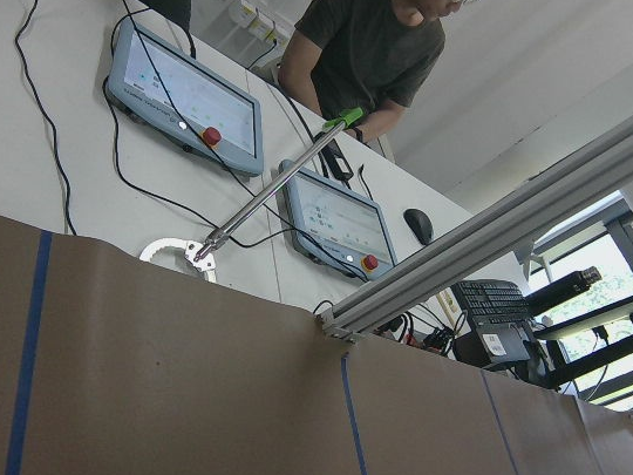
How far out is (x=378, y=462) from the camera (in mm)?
674

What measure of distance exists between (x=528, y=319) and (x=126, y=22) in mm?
1316

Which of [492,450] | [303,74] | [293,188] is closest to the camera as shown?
[492,450]

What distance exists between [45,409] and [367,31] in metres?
1.400

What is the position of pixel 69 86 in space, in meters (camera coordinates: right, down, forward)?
(-0.361, -0.221, 0.794)

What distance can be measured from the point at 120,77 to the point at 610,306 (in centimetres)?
102.8

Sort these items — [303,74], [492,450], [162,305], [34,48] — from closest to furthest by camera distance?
[162,305], [34,48], [492,450], [303,74]

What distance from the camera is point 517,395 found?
1067 millimetres

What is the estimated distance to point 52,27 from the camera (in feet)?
2.737

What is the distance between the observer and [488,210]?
1.990ft

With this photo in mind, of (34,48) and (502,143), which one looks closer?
(34,48)

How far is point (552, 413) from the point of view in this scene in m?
1.145

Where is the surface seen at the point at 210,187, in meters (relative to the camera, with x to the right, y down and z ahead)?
(-0.175, -0.083, 0.900)

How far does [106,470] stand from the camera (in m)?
0.434

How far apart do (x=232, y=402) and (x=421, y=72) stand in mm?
1414

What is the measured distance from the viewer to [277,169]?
108.0cm

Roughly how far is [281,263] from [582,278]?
107.0 cm

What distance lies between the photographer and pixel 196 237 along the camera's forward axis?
81.0 cm

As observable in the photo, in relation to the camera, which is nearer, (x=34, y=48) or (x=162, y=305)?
(x=162, y=305)

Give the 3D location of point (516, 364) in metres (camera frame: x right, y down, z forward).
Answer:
(0.471, 0.299, 1.290)

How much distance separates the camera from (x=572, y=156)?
554 mm

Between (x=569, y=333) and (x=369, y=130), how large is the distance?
0.828 meters

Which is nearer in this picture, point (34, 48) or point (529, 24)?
point (34, 48)
